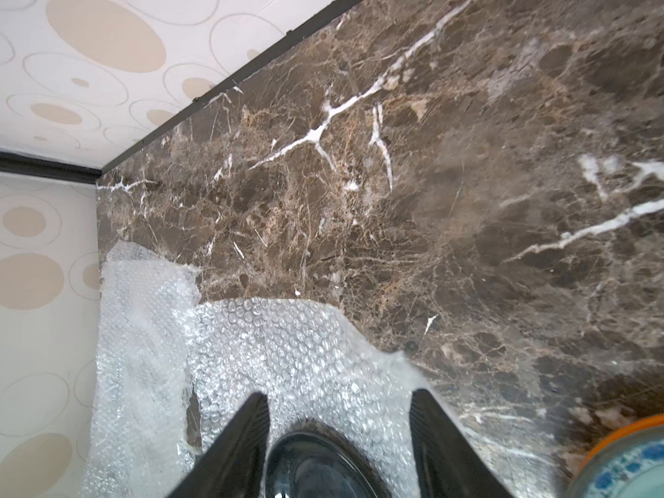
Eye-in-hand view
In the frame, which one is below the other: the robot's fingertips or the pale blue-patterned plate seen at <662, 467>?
The pale blue-patterned plate seen at <662, 467>.
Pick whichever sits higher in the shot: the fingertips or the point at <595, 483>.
The fingertips.
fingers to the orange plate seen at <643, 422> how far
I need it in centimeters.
Approximately 16 centimeters.
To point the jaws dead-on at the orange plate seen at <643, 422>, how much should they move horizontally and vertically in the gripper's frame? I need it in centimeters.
Right 15 centimeters, then down 5 centimeters.
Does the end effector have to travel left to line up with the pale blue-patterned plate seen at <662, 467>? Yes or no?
No.
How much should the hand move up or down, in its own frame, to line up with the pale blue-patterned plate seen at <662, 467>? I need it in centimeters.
Down 7 centimeters.
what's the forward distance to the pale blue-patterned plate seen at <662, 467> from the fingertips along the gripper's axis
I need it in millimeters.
Approximately 19 millimeters.
